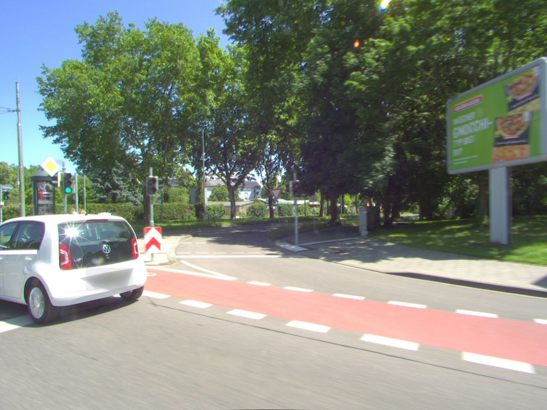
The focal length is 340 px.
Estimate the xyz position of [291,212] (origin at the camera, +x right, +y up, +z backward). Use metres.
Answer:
(4.14, -1.65, -77.27)

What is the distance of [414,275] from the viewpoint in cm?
832

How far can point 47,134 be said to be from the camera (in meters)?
30.6

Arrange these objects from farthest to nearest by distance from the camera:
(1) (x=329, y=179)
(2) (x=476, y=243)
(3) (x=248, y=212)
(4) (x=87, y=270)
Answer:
(3) (x=248, y=212) → (1) (x=329, y=179) → (2) (x=476, y=243) → (4) (x=87, y=270)

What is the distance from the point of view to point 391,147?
15741mm

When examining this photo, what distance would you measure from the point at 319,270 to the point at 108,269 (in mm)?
5952

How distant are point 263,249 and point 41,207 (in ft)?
69.0

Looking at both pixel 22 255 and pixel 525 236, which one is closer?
pixel 22 255

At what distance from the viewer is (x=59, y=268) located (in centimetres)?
436

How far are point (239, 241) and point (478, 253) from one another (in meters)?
11.9

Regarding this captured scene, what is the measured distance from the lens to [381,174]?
47.9ft

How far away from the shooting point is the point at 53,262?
4.38 meters

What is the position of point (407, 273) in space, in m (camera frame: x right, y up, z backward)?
(3.39, -1.67, -8.54)

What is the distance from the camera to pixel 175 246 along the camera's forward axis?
1538 centimetres

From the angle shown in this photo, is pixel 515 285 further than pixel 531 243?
No

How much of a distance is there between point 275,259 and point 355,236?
7714 mm

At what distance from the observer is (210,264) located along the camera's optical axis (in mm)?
9983

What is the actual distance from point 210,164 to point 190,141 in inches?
143

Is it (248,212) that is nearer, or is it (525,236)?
(525,236)

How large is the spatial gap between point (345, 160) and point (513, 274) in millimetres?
9037

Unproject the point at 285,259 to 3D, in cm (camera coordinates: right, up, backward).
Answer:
(40, -180, -1144)

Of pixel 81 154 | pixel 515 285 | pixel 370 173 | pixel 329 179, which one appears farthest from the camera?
pixel 81 154

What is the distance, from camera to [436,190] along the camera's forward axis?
68.9ft
